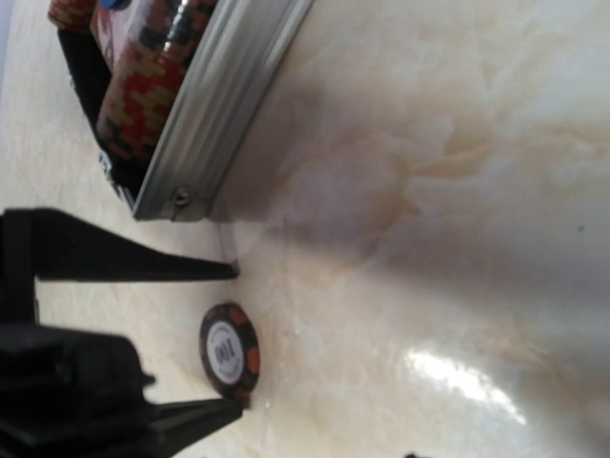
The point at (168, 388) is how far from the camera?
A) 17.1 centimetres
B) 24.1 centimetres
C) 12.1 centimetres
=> B
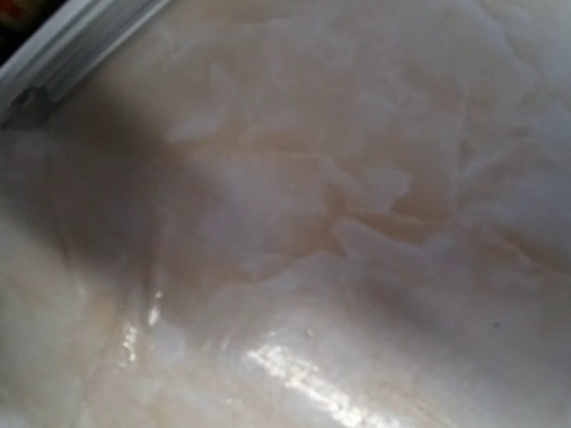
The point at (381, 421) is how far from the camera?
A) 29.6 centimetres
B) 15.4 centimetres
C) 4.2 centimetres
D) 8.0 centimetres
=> B
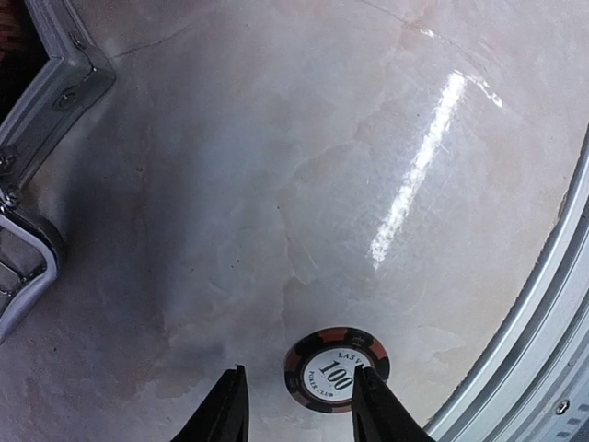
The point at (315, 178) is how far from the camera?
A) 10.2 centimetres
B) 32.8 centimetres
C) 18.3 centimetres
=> A
